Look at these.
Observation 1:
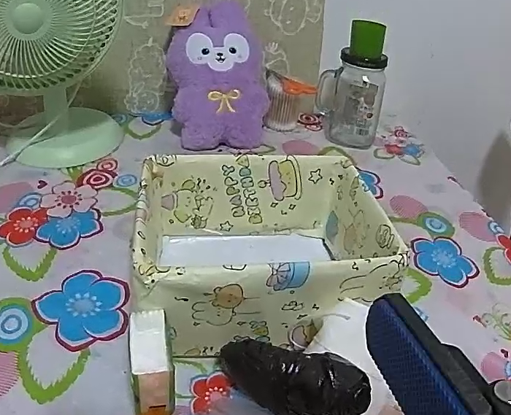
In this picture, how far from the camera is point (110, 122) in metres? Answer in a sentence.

I'd say 0.624 metres.

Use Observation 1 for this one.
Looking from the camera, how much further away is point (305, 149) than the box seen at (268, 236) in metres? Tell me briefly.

0.201 metres.

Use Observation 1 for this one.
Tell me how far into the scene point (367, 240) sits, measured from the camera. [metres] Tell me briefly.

0.368 metres or so.

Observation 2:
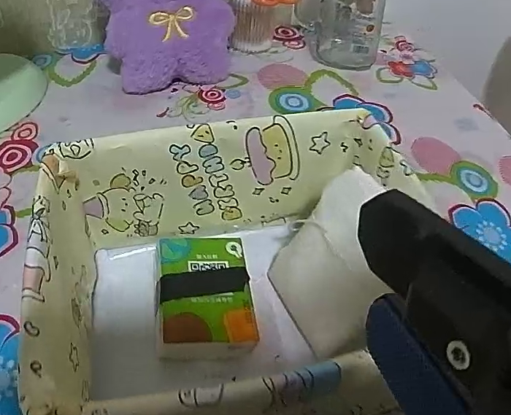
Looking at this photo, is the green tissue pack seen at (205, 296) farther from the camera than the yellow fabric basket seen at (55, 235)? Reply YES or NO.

YES

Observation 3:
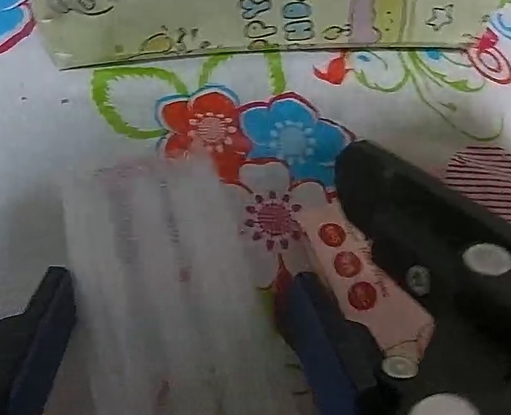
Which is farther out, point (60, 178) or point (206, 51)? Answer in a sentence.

Point (206, 51) sits farther back.

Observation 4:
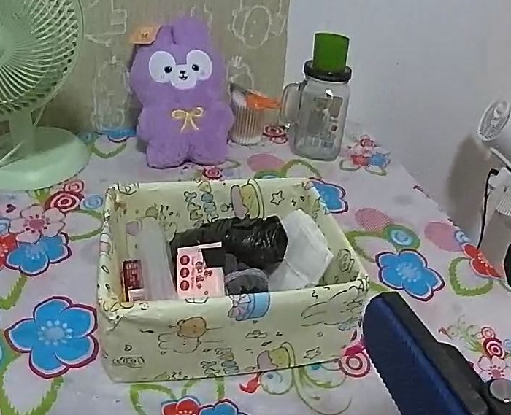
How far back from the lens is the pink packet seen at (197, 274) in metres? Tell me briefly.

Somewhere near 0.364 metres.

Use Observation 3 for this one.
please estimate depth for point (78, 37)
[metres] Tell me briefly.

Around 0.141 metres.

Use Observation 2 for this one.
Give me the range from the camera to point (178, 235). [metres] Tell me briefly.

Close to 0.289 metres.

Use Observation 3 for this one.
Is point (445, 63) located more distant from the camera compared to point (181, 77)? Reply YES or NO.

YES

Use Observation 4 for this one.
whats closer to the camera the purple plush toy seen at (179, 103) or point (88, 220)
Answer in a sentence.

Pretty sure it's point (88, 220).

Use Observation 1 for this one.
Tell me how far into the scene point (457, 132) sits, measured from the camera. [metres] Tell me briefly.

Estimated at 0.869 metres.

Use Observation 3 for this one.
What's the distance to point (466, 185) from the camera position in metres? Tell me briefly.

About 0.159 metres.

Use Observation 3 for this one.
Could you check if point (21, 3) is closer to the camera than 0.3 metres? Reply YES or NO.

YES

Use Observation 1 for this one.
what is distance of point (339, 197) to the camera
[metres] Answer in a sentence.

I'd estimate 0.428 metres.

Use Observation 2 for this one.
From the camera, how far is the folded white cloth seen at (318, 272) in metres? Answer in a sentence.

Its depth is about 0.242 metres.

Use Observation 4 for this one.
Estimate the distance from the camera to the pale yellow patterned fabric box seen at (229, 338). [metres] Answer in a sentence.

The pale yellow patterned fabric box seen at (229, 338) sits about 0.313 metres away.

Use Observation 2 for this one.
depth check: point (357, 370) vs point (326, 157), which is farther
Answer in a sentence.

Point (326, 157) sits farther back.

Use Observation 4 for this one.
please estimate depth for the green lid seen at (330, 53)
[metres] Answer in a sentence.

Its depth is about 0.607 metres.

